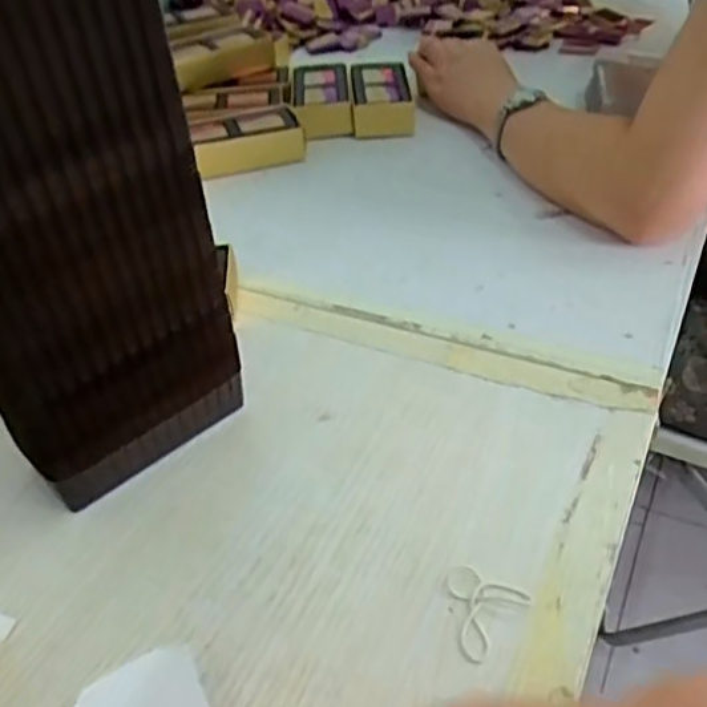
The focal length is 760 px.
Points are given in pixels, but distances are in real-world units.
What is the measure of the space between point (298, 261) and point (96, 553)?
10.76 inches

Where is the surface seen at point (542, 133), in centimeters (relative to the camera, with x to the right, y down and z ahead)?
(14.8, -17.2, 58.9)

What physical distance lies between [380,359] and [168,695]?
226mm

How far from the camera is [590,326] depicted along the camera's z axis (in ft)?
1.531

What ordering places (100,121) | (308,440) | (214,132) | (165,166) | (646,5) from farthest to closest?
1. (646,5)
2. (214,132)
3. (308,440)
4. (165,166)
5. (100,121)

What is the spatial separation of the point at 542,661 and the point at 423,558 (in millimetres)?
69

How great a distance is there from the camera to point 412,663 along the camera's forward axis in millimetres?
308

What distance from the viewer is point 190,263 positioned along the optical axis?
35.7 cm

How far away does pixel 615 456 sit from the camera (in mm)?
384

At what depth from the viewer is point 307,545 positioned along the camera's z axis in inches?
14.02

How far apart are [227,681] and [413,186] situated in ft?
1.426

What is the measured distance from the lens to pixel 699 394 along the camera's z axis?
751 mm

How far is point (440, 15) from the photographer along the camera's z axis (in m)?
0.908

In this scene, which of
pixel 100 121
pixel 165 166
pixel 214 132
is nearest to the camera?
pixel 100 121

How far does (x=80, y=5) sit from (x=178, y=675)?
0.842 feet

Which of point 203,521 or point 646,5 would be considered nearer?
point 203,521

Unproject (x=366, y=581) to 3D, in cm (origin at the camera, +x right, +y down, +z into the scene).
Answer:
(0.6, 10.3, 34.1)

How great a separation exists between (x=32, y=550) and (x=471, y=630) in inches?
8.19

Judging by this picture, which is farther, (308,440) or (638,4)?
(638,4)

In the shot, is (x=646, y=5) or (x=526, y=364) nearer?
(x=526, y=364)

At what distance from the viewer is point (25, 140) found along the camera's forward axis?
27.7 centimetres

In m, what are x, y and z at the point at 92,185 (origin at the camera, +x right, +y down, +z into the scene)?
(-0.105, -0.067, 0.303)

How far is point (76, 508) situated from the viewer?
14.91 inches
